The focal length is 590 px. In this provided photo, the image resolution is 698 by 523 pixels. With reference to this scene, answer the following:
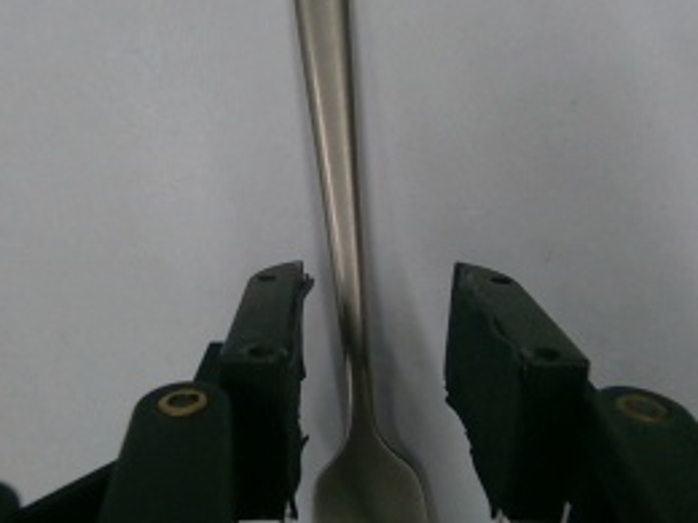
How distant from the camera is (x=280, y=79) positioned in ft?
0.407

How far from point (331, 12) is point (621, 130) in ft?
0.219

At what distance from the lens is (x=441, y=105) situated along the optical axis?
0.413 feet

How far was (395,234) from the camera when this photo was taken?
122mm

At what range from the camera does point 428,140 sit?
0.125 meters

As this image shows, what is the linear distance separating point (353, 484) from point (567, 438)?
0.049 meters

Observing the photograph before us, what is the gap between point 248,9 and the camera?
126 millimetres

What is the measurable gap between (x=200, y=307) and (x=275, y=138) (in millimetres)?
39

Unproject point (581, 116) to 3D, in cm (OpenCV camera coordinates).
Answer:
(4.9, -3.1, 12.7)

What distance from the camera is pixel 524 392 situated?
0.069 meters

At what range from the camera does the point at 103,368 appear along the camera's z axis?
11.5 centimetres

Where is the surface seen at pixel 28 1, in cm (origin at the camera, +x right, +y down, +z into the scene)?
(-7.0, -5.7, 12.3)

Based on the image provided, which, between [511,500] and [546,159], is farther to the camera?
[546,159]

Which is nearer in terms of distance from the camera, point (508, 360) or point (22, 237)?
point (508, 360)

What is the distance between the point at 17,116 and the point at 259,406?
92 mm

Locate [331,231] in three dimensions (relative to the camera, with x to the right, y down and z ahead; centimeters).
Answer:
(-0.4, -0.6, 11.9)

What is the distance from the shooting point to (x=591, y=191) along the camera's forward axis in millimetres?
126

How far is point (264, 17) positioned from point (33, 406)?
94 mm

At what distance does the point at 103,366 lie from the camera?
0.378ft

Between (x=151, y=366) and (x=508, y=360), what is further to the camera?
(x=151, y=366)

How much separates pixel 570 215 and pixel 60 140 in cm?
10.8
